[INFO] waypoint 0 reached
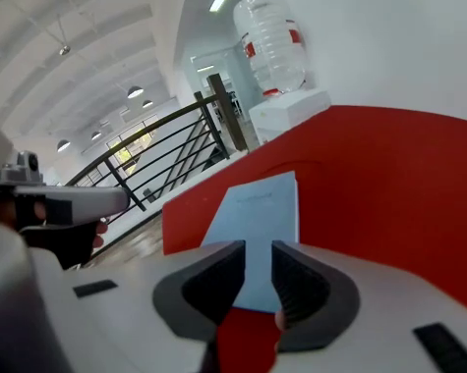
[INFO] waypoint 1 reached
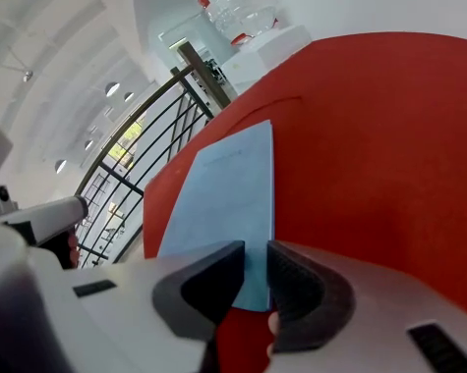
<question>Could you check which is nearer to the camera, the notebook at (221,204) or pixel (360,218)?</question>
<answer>pixel (360,218)</answer>
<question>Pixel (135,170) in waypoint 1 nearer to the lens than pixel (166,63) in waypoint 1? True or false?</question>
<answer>true</answer>
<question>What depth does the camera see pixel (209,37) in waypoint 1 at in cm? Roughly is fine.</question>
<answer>312 cm</answer>
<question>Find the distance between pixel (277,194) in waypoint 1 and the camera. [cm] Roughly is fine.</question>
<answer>13 cm</answer>
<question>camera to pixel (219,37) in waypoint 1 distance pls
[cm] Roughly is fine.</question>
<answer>307 cm</answer>
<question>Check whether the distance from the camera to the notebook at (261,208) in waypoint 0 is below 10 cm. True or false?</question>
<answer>false</answer>
